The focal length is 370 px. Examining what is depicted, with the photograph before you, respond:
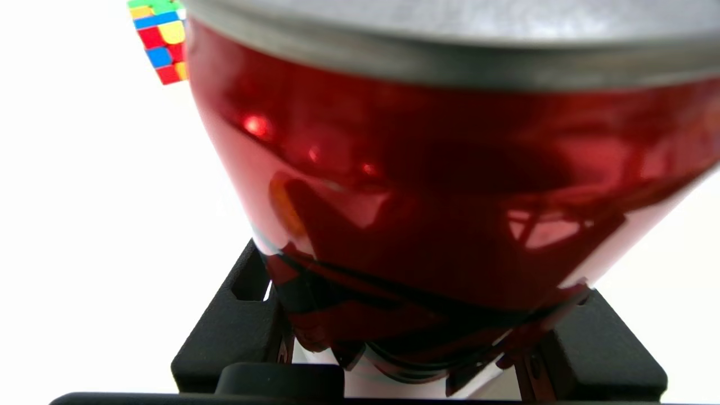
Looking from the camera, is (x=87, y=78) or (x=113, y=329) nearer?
(x=113, y=329)

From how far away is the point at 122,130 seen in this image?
1.112 feet

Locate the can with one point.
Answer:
(450,185)

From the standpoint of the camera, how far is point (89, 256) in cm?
25.7

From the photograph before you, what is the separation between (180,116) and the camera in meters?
0.35

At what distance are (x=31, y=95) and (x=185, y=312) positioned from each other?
299 millimetres

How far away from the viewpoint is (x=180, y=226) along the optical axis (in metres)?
0.28

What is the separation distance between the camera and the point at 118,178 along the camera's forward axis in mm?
303

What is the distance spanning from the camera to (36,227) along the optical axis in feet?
0.88

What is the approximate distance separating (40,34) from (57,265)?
332 millimetres

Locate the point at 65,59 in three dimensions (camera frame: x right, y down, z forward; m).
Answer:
(-0.324, -0.161, 0.395)

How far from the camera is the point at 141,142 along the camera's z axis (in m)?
0.33

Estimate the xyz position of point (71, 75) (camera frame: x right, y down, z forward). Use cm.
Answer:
(-30.5, -13.8, 38.0)

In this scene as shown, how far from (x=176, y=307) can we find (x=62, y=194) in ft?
0.49

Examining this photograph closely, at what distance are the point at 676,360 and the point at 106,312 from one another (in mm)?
367

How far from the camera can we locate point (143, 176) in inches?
12.05

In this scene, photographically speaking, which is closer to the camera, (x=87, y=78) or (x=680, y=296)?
(x=680, y=296)

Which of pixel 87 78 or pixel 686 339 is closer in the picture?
pixel 686 339
